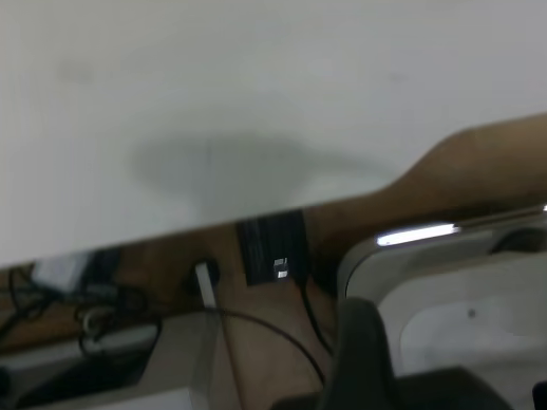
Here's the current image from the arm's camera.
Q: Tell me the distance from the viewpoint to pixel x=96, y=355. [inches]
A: approximately 36.7 inches
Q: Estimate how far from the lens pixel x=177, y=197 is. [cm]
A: approximately 35.6 centimetres
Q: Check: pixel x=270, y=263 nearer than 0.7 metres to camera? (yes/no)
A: no
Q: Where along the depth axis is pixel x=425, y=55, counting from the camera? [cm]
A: approximately 35.3 centimetres
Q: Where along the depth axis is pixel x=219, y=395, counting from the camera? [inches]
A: approximately 31.8 inches
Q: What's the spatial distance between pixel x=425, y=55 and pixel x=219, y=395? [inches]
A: approximately 22.6 inches
